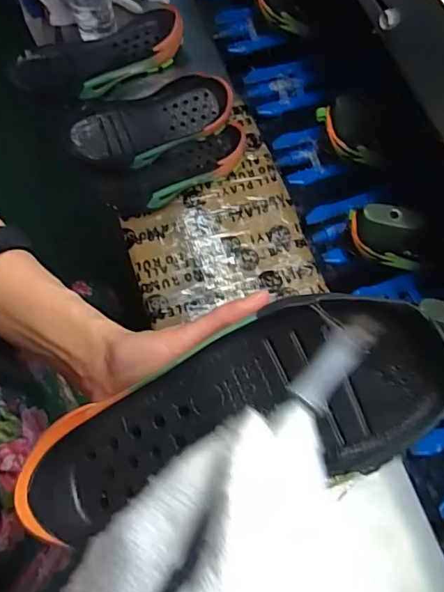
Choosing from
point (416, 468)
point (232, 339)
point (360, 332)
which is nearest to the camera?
point (360, 332)

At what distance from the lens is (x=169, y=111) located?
2.215ft

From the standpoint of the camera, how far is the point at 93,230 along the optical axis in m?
0.69

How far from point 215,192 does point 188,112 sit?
11.9 cm

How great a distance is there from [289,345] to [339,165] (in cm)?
55.8

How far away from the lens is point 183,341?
0.958ft

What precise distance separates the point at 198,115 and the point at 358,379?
1.724 ft

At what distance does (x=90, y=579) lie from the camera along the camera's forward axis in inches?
8.07

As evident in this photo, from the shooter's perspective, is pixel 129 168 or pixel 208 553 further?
pixel 129 168

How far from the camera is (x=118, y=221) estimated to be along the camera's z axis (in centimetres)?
69.1

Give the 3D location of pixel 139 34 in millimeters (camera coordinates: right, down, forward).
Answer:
(-135, -426, 766)

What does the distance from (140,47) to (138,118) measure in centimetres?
17.7

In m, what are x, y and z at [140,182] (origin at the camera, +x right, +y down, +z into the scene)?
(-0.115, -0.162, 0.684)

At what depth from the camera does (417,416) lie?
0.24 metres

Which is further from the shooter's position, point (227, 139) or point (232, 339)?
point (227, 139)

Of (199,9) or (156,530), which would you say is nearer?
(156,530)

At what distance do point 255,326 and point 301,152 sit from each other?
1.804 feet

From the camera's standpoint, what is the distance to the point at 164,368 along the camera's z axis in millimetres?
291

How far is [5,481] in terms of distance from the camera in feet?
1.18

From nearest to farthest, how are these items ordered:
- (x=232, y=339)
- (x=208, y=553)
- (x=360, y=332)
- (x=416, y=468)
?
1. (x=208, y=553)
2. (x=360, y=332)
3. (x=232, y=339)
4. (x=416, y=468)

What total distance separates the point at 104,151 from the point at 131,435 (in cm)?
48.8

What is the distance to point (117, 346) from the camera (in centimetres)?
30.5

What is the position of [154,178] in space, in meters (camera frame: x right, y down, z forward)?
(-0.096, -0.167, 0.684)
